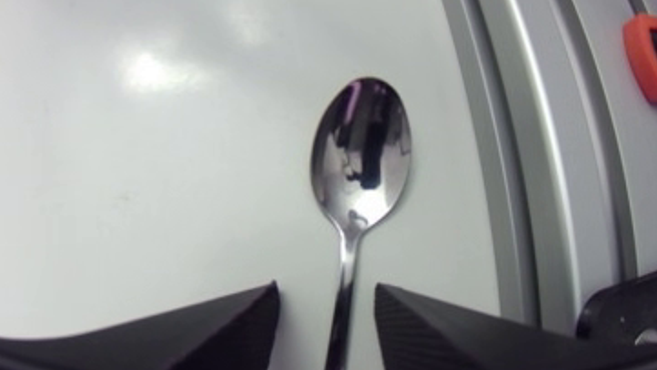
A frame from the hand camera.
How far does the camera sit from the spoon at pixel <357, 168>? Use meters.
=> 0.118 m.
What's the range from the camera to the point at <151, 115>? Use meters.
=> 0.122 m.
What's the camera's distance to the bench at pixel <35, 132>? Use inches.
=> 4.6 in.
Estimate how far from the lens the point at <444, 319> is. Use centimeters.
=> 7.2 cm.
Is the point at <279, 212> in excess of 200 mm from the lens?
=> No.
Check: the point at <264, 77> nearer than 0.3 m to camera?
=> Yes.
